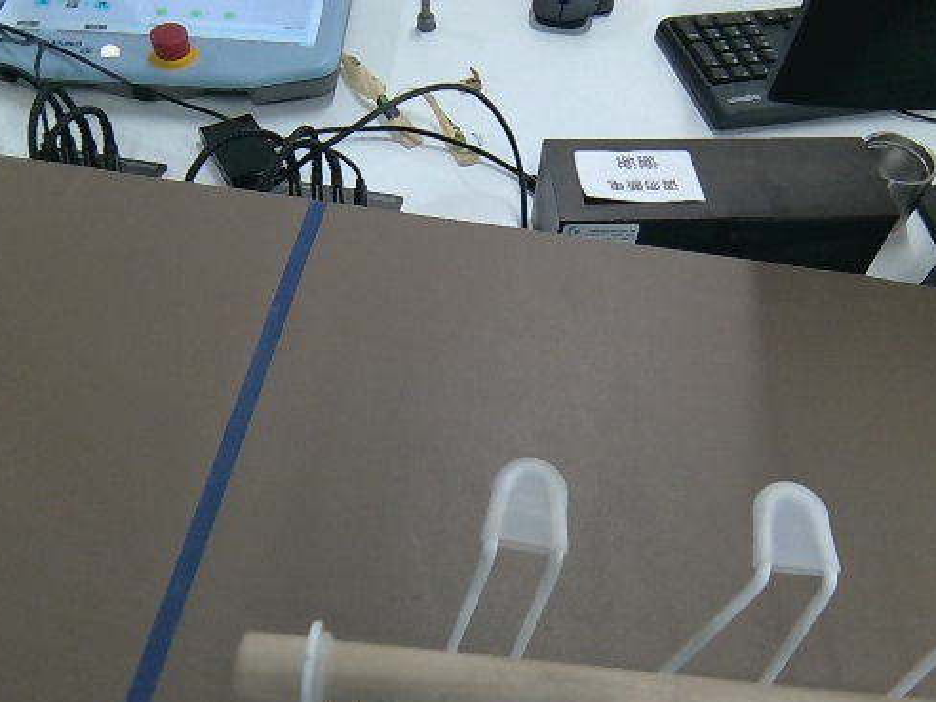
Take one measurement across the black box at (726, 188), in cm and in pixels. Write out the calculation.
Real span: about 23.3 cm
Edge pixels: (541, 164), (897, 210)
Apparent span = sqrt((897 - 541)^2 + (210 - 164)^2) = 359 px
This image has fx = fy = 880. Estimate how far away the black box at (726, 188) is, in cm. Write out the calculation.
Distance = focal length * real span / apparent span = 880 * 23.3 / 359 = 57.1 cm
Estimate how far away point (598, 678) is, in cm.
17.8
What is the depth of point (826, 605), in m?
0.380
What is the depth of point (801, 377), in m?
0.446
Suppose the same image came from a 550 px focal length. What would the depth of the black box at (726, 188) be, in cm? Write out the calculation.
Distance = focal length * real span / apparent span = 550 * 23.3 / 359 = 35.7 cm
